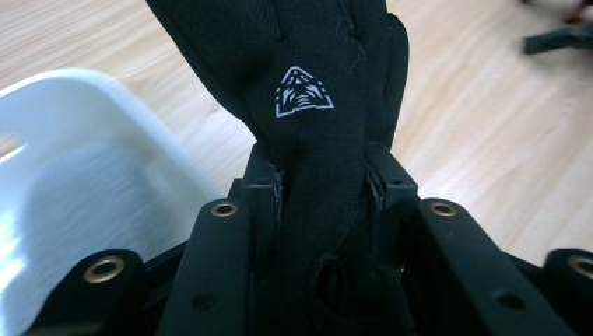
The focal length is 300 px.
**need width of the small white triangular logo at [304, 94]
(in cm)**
1.5

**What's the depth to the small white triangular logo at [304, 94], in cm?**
9.5

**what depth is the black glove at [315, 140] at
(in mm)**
91

